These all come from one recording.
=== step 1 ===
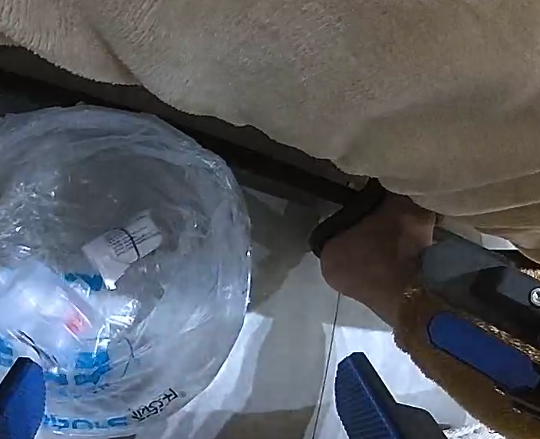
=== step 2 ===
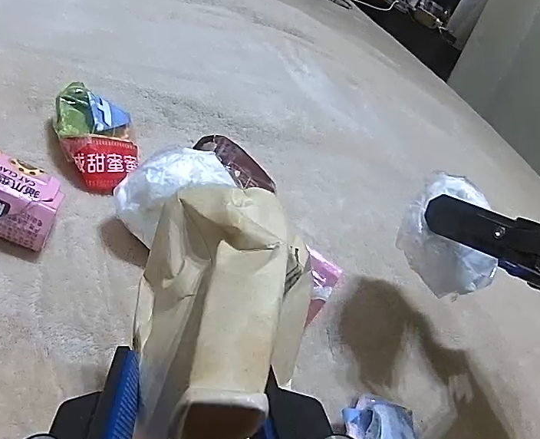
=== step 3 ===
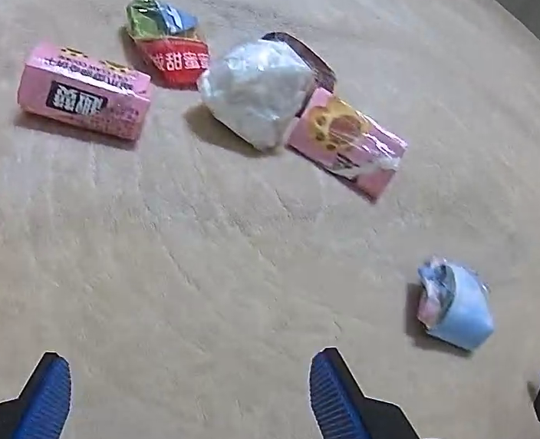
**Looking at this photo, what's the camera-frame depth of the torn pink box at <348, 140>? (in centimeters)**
25.9

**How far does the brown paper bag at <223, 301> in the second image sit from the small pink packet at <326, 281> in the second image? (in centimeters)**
13.9

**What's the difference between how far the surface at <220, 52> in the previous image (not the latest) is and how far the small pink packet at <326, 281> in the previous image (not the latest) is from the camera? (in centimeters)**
22.6

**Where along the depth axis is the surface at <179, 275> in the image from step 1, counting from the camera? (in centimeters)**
43.5

